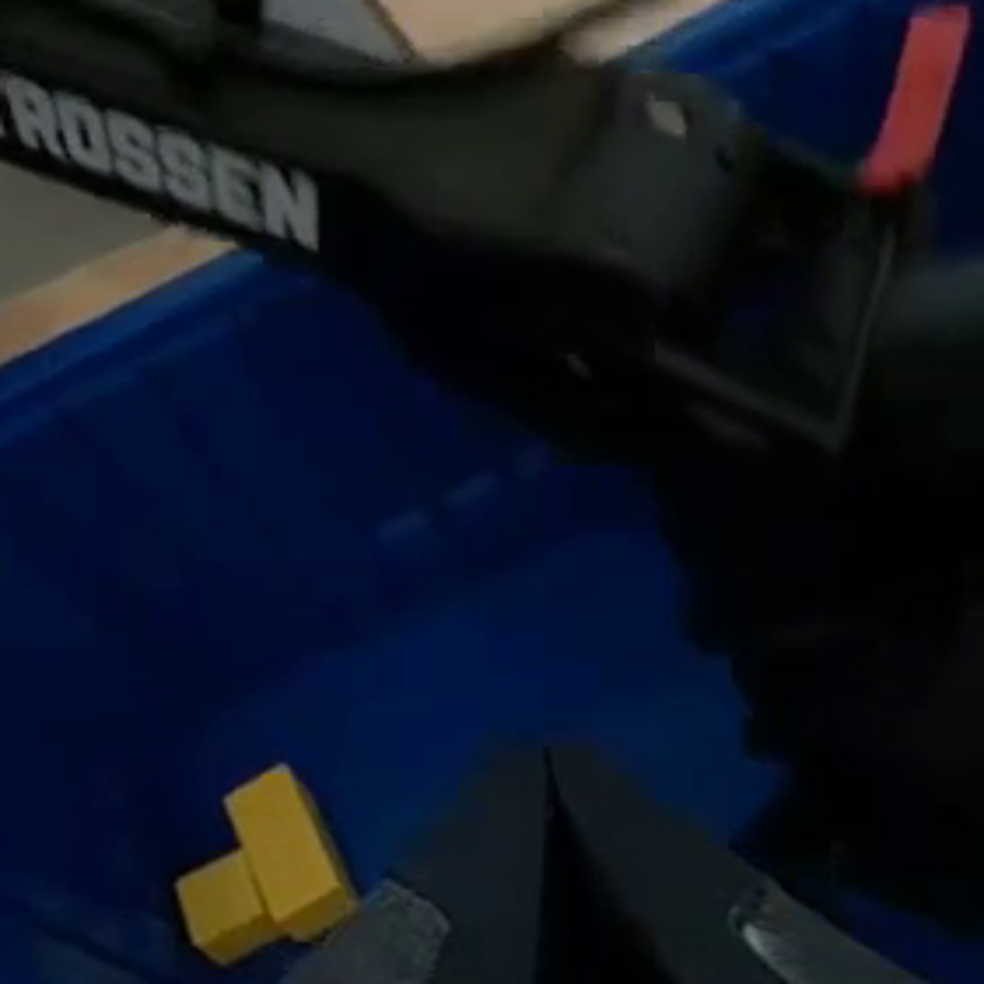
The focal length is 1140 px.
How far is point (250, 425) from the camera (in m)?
0.401
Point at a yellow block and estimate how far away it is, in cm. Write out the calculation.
Pixel: (225, 912)
Opposite edges: (203, 867), (243, 957)
Size in pixels = sqrt((243 - 203)**2 + (957 - 867)**2) = 98 px
Actual size ~ 3.7 cm
Depth = focal length * actual size / size in pixels = 1140 * 3.7 / 98 = 43.0 cm
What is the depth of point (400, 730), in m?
0.487
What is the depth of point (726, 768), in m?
0.447
